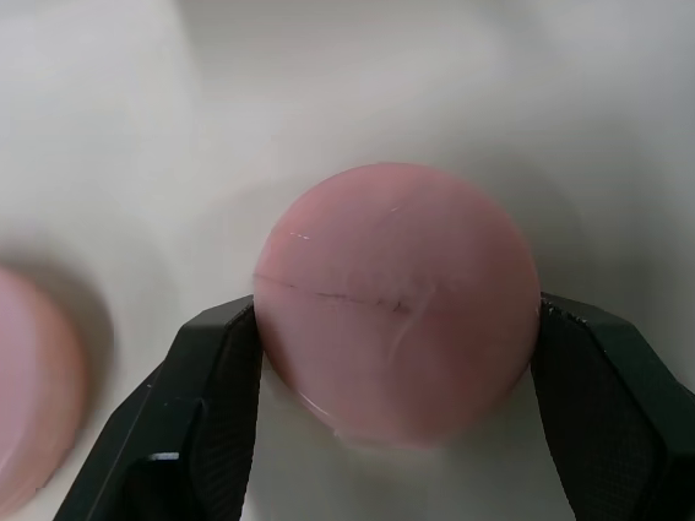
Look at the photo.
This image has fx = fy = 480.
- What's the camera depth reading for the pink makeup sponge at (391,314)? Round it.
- I'd estimate 8 centimetres.
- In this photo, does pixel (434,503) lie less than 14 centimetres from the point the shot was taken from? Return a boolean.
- True
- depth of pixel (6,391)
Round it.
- Pixel (6,391) sits about 9 centimetres away.
